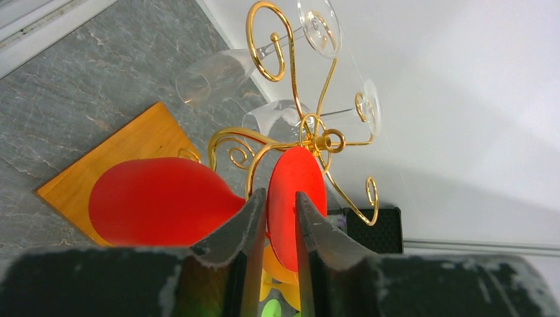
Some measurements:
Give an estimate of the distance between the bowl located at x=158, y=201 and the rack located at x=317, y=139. Around 13.6 cm
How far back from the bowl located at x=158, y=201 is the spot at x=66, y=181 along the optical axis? Around 14.7 cm
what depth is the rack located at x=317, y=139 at Around 25.1 cm
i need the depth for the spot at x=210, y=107 Around 57.8 cm
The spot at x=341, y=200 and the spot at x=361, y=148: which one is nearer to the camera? The spot at x=361, y=148
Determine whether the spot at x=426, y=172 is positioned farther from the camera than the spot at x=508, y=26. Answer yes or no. Yes
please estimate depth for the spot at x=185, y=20 Around 55.1 cm
